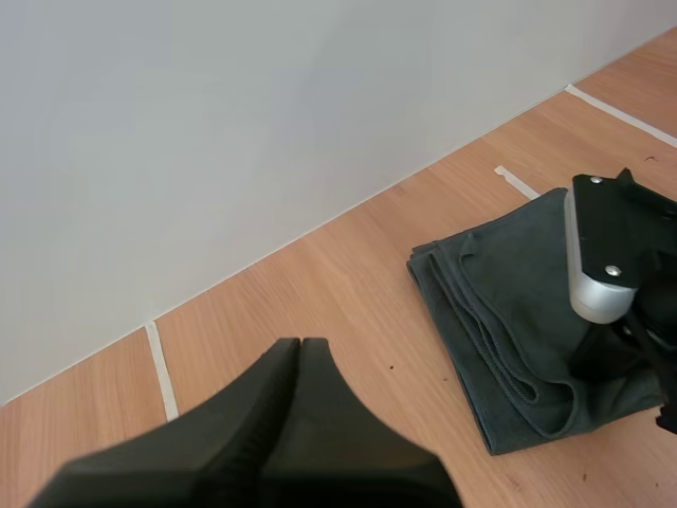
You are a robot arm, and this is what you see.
Along the viewing direction, how far away is the towel at 497,308?
[A] 38 cm [B] 84 cm [C] 56 cm [D] 126 cm
Answer:
A
Find the difference in distance from the camera, point 158,315 versus point 498,423.
[A] 10 cm [B] 16 cm
Answer:
B
Looking at this photo, what's the depth of point 653,277?
[A] 20 cm [B] 43 cm
Answer:
A
